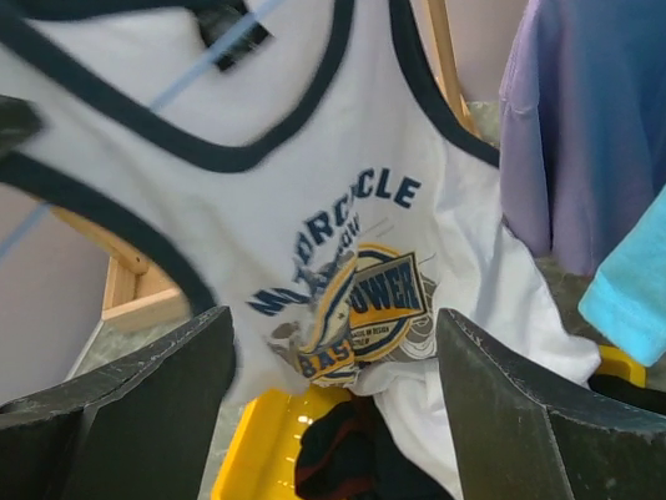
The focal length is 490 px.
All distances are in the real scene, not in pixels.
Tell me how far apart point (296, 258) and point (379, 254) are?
3.82 inches

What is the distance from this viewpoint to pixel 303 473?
48.8 cm

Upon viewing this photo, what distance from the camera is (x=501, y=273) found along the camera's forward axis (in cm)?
40.9

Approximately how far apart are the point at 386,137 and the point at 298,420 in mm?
354

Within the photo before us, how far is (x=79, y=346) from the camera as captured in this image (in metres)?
0.78

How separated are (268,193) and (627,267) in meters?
0.20

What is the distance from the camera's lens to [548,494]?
2.46 inches

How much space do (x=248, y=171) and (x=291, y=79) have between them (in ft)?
0.21

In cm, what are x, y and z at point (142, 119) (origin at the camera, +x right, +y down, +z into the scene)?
(-9.4, -6.5, 24.4)

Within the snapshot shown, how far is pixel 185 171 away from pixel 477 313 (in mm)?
259

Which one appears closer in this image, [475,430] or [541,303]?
[475,430]

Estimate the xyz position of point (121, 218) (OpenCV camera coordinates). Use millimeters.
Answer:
(-107, -16, 252)

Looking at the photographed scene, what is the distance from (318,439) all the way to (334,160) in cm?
30.7

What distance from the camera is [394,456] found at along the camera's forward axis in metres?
0.46

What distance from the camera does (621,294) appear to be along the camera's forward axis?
242 mm

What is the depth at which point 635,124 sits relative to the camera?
292 mm

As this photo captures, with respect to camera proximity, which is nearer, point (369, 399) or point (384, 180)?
point (384, 180)

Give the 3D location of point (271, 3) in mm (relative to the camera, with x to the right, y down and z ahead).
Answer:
(-35, -141, 281)

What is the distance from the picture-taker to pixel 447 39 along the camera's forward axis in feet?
1.71

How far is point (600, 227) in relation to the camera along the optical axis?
0.33 metres

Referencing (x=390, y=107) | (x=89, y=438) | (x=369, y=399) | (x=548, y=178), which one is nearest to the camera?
(x=89, y=438)

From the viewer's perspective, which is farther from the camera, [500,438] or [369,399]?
[369,399]

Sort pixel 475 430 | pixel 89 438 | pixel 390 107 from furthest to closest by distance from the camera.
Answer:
pixel 390 107 → pixel 475 430 → pixel 89 438
